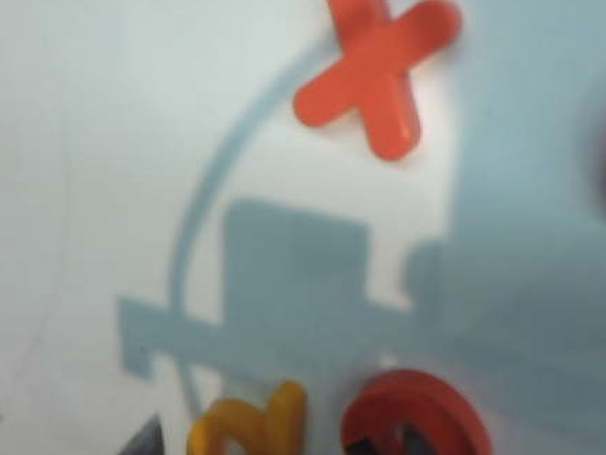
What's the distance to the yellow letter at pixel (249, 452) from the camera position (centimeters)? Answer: 12.6
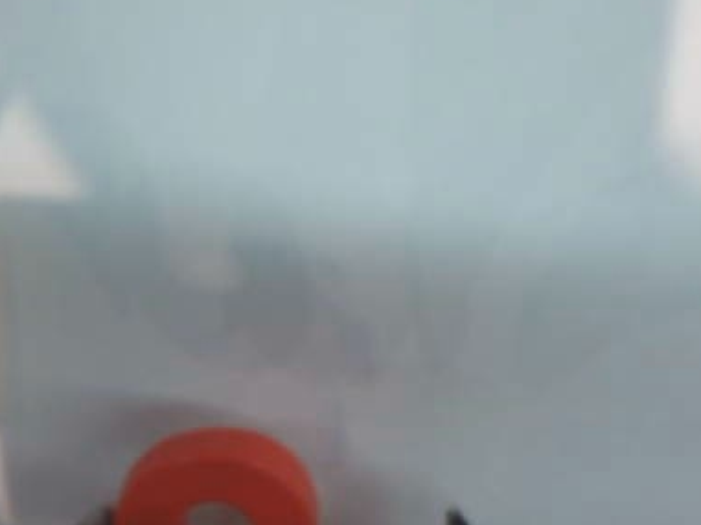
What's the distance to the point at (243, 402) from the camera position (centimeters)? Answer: 12.0
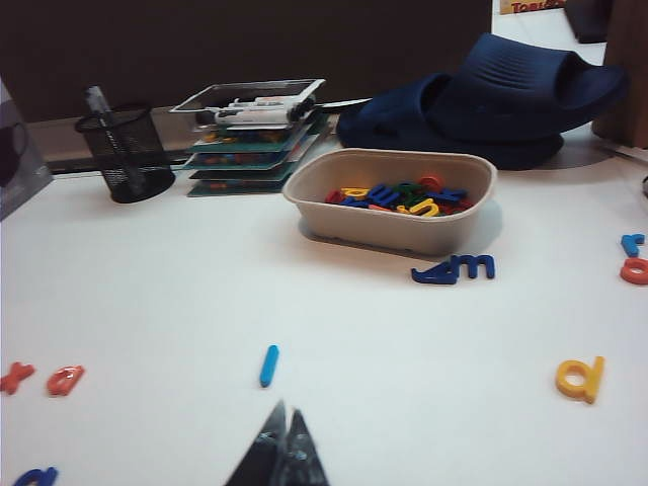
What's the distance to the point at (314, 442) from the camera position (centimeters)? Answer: 26.5
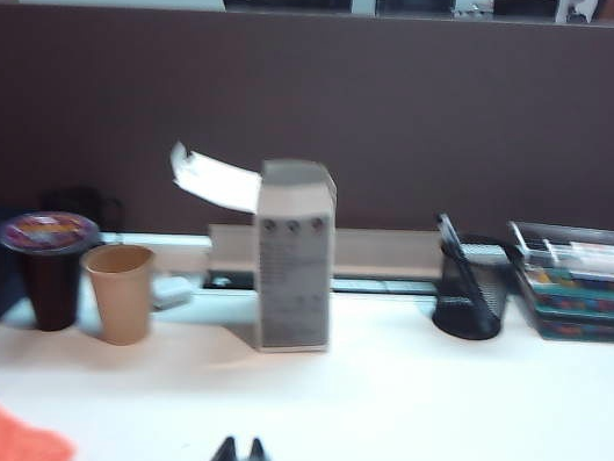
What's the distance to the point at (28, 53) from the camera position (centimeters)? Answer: 69.7
